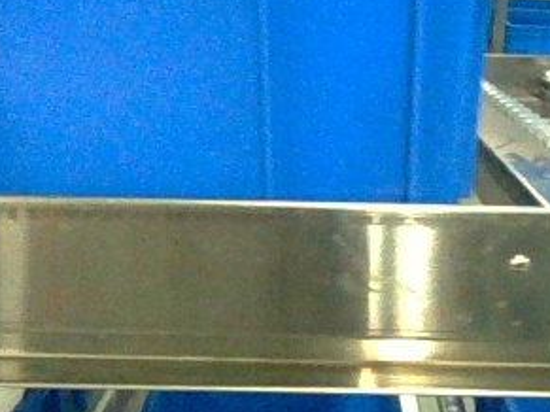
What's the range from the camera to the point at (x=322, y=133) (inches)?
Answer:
13.9 inches
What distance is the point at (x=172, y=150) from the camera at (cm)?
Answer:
36.2 centimeters
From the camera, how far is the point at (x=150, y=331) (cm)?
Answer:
36.7 centimeters
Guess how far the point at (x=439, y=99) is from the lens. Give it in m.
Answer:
0.346 meters
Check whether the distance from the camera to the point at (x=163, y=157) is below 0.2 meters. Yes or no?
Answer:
no
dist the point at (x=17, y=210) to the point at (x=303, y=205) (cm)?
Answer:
12.4 centimeters
